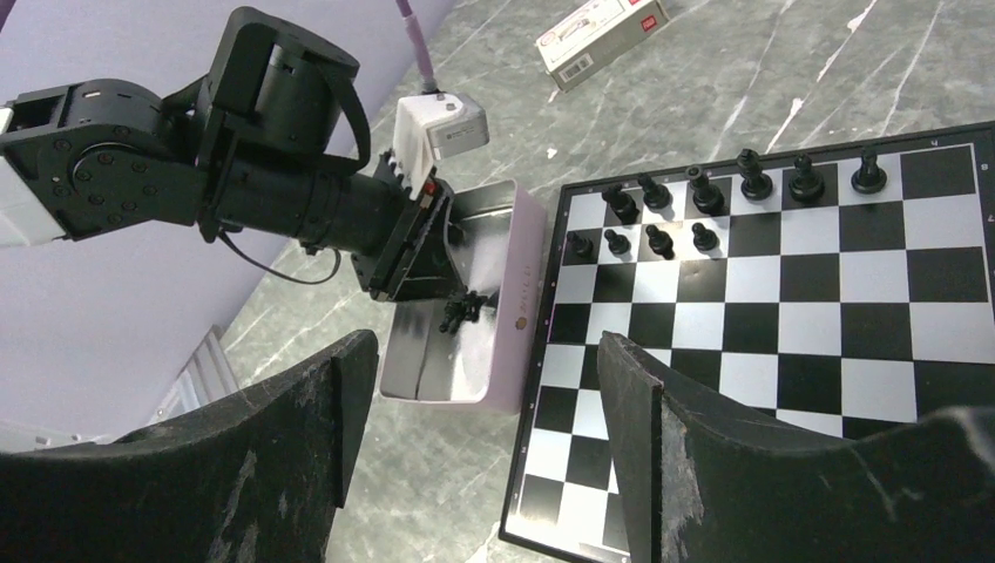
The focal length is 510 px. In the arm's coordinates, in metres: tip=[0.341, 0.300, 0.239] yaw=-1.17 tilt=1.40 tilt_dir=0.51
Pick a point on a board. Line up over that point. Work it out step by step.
Board: at (827, 317)
Spot straight below the gripper: (685, 451)
Gap right in the picture ≈ 0.093 m
Gap up in the picture ≈ 0.066 m
Picture right, in the arm's axes = (cos(yaw), sin(yaw)) = (cos(-1.17), sin(-1.17)) = (0.390, -0.921)
Picture up, in the arm's axes = (-sin(yaw), cos(yaw)) = (0.921, 0.390)
Move = gap right × picture right + gap up × picture up = 0.093 × (0.390, -0.921) + 0.066 × (0.921, 0.390) = (0.097, -0.060) m
Goal = tip + move = (0.341, 0.300) + (0.097, -0.060) = (0.438, 0.240) m
Distance to move = √(0.097² + (-0.060)²) = 0.114 m
Lined up before the move (within 0.02 m)? 0.114 ≥ 0.02, so no
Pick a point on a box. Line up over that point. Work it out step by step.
Box: at (609, 24)
Spot straight below the gripper: (685, 451)
Gap right in the picture ≈ -0.002 m
Gap up in the picture ≈ 0.370 m
Picture right, in the arm's axes = (cos(yaw), sin(yaw)) = (cos(-1.17), sin(-1.17)) = (0.390, -0.921)
Picture up, in the arm's axes = (-sin(yaw), cos(yaw)) = (0.921, 0.390)
Move = gap right × picture right + gap up × picture up = -0.002 × (0.390, -0.921) + 0.370 × (0.921, 0.390) = (0.340, 0.146) m
Goal = tip + move = (0.341, 0.300) + (0.340, 0.146) = (0.681, 0.446) m
Distance to move = √(0.340² + 0.146²) = 0.370 m
Lined up before the move (within 0.02 m)? 0.370 ≥ 0.02, so no
